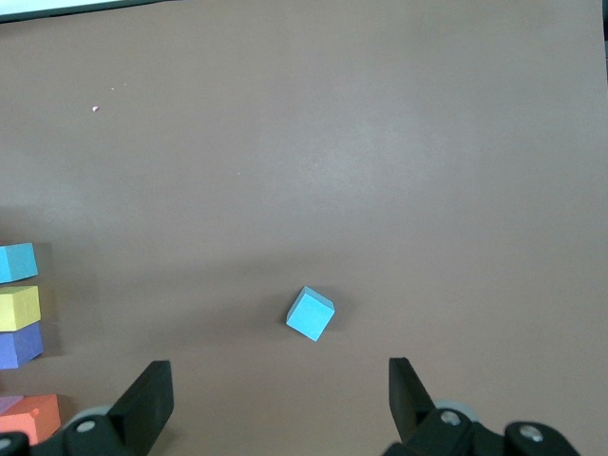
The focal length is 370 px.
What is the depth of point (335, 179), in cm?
64.9
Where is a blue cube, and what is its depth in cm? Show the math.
Pixel: (312, 313)
Endpoints: (300, 332), (322, 295)
Apparent size = sqrt((322 - 300)^2 + (332 - 295)^2) = 43 px
Real size: about 7.2 cm
Distance from the camera = focal length * real size / apparent size = 370 * 7.2 / 43 = 62.0 cm
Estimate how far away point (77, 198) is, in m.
0.64
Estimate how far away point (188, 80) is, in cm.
63.3
